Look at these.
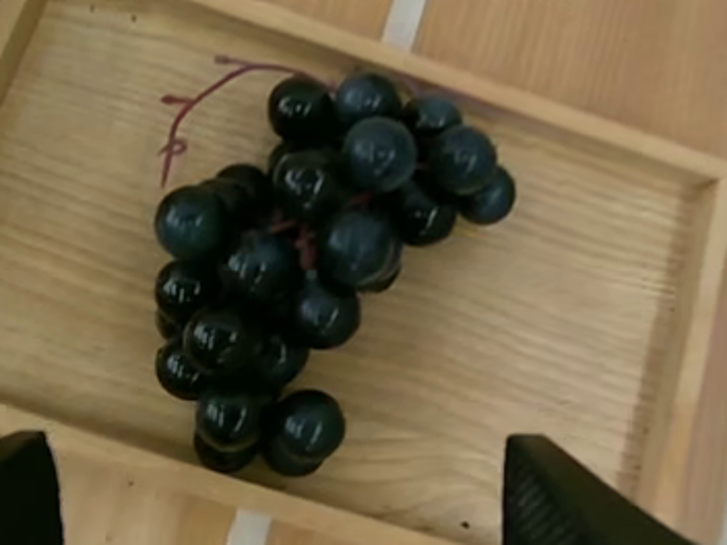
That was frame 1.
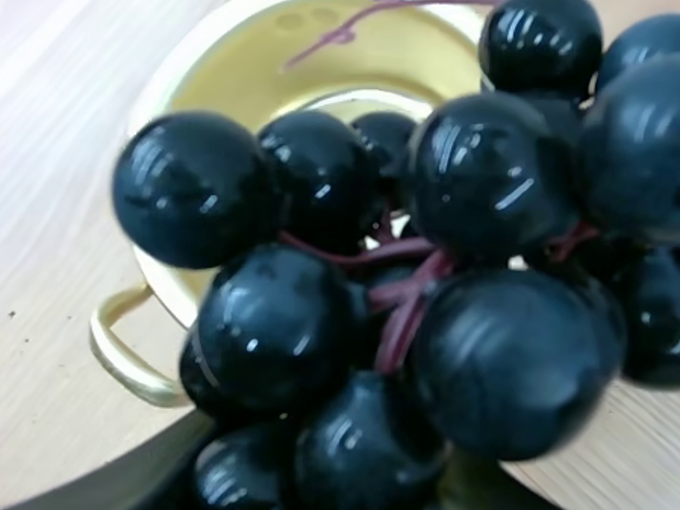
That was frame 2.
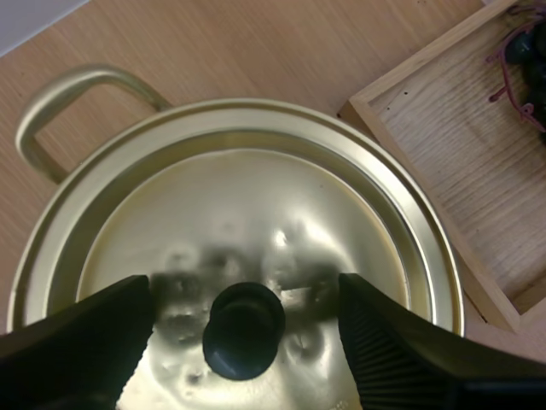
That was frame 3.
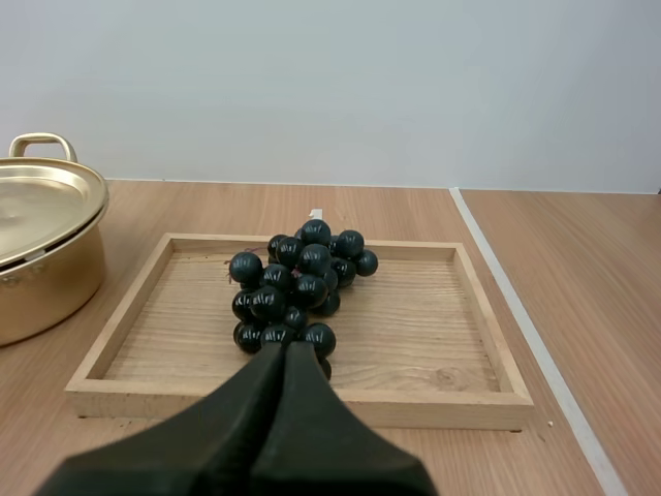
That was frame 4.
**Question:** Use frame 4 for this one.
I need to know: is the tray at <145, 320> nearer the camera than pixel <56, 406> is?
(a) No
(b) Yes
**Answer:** (a) No

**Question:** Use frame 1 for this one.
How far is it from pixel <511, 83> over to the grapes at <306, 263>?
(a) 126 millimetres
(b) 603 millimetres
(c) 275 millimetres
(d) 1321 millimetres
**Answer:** (a) 126 millimetres

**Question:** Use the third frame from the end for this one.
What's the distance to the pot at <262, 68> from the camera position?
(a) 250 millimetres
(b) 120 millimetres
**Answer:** (a) 250 millimetres

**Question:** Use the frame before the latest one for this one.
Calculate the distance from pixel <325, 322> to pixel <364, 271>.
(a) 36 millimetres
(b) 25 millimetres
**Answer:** (b) 25 millimetres

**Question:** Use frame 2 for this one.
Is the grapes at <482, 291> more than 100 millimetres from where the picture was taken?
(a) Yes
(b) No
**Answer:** (b) No

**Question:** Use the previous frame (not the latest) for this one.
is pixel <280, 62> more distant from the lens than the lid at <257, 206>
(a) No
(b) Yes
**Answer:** (b) Yes

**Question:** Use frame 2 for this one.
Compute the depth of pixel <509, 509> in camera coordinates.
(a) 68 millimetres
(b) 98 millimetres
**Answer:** (a) 68 millimetres

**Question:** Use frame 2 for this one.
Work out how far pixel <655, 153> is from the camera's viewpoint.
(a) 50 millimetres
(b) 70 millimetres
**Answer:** (b) 70 millimetres

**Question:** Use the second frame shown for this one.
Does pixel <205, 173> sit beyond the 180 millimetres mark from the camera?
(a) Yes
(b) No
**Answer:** (b) No

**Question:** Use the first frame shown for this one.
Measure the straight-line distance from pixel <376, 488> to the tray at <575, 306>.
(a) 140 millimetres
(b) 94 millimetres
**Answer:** (b) 94 millimetres

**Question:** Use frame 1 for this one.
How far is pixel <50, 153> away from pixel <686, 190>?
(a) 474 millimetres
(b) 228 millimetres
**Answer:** (b) 228 millimetres

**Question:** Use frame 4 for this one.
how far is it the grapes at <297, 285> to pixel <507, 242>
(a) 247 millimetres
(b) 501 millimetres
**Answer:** (a) 247 millimetres

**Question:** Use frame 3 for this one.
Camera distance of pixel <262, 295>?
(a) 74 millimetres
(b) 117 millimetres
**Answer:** (b) 117 millimetres

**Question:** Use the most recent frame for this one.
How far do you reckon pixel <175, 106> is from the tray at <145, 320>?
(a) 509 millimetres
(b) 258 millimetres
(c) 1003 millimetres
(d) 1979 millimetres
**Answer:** (b) 258 millimetres

